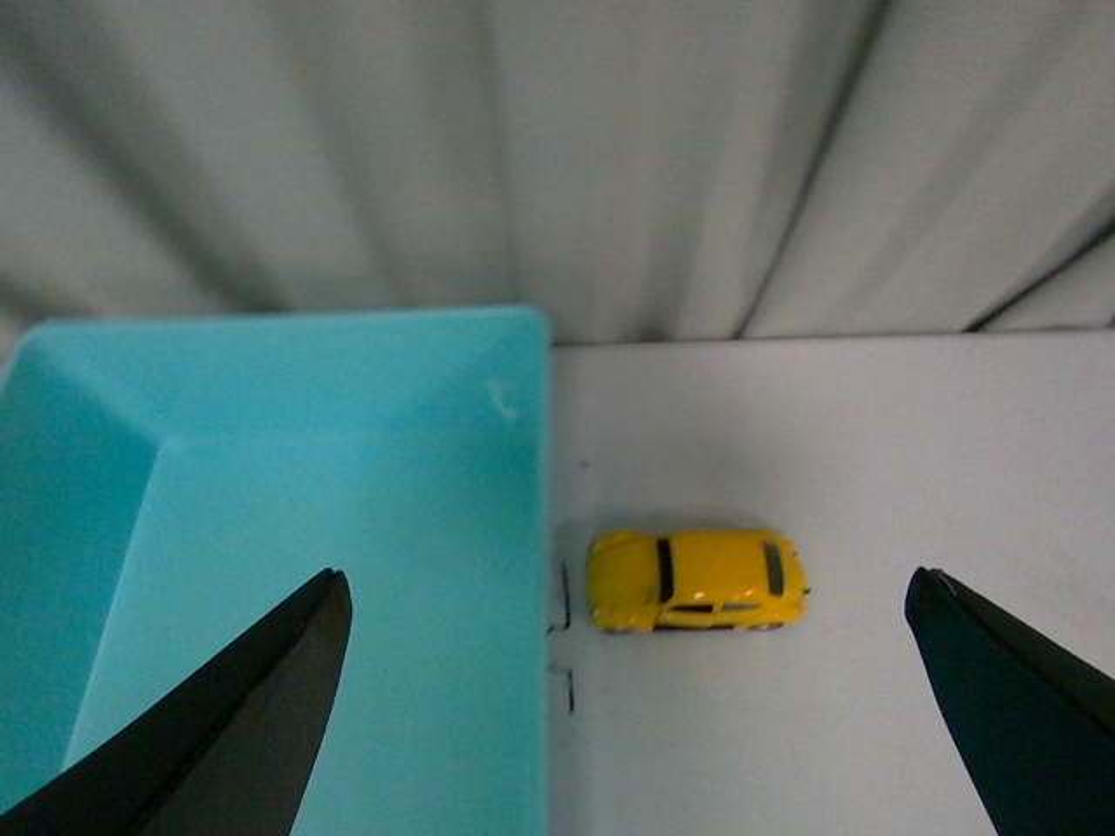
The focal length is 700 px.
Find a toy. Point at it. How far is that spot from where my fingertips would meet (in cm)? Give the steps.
Where the fingertips would meet: at (617, 574), depth ≈ 10.2 cm
Toy: at (697, 580), depth ≈ 30.9 cm
Forward = object depth − fingertip depth = 30.9 − 10.2 = 20.7 cm
Right of the fingertips ≈ 5.4 cm
Down from the fingertips ≈ 4.7 cm
Total distance = √(forward² + right² + down²) = √(20.7² + 5.4² + 4.7²) = 21.9 cm
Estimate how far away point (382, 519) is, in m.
0.369
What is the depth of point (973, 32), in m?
0.221
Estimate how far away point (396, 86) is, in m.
0.257
